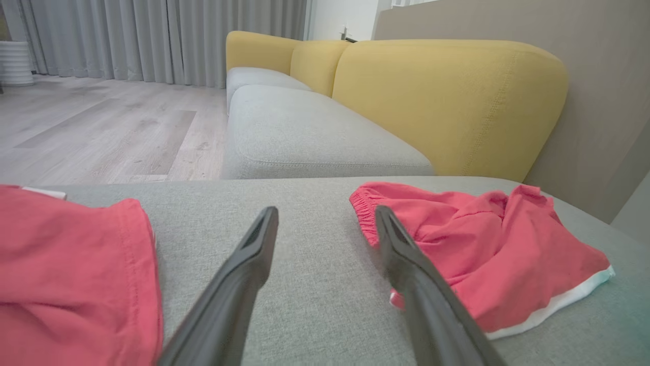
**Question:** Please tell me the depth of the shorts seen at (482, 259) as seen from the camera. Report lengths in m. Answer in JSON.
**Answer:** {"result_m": 0.217}

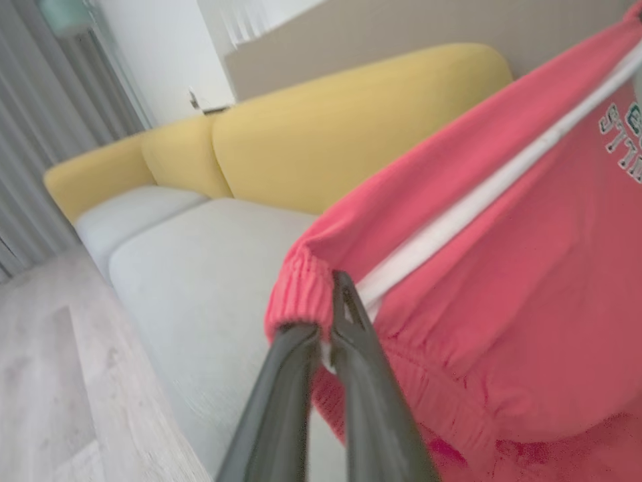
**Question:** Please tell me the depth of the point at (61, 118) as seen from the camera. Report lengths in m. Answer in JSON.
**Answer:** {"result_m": 2.674}

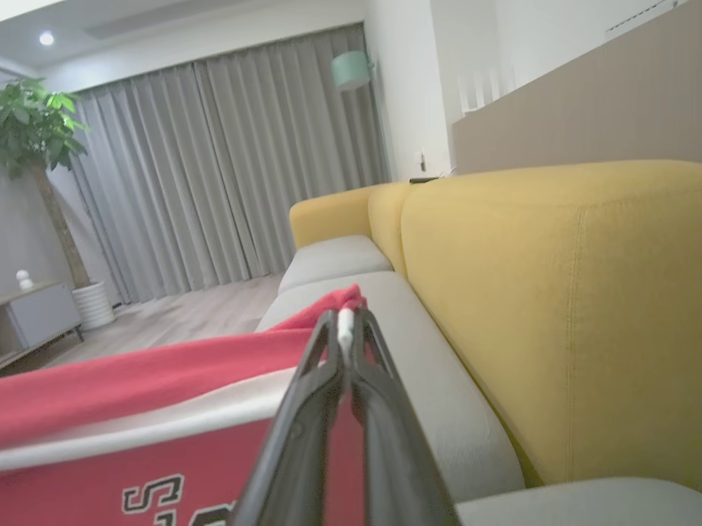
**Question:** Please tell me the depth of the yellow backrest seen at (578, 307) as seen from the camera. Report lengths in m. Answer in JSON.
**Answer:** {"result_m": 0.439}

